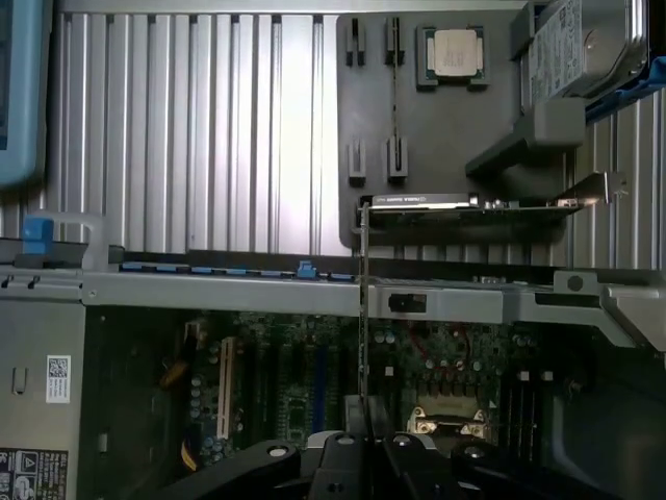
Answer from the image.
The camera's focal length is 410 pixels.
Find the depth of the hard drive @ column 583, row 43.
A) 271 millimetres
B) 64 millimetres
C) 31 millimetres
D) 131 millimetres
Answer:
A
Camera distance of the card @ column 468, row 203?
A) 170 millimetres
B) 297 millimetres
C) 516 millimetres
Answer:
B
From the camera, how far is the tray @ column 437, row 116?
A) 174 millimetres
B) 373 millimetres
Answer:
B
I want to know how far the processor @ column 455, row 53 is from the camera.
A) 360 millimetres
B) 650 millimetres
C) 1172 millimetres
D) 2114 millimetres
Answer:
A
